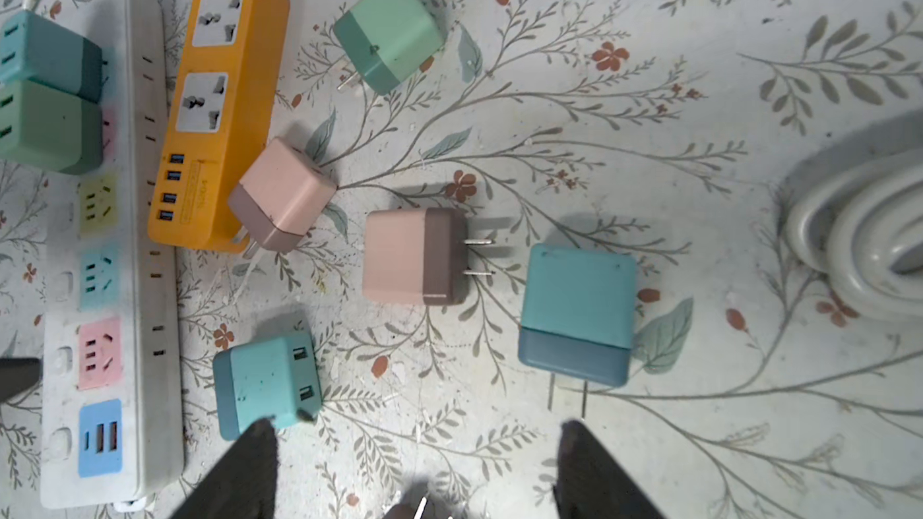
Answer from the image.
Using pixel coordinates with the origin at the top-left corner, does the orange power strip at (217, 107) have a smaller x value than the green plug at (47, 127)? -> no
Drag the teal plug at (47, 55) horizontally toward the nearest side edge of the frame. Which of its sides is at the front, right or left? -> left
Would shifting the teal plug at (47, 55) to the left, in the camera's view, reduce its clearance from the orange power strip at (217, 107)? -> no
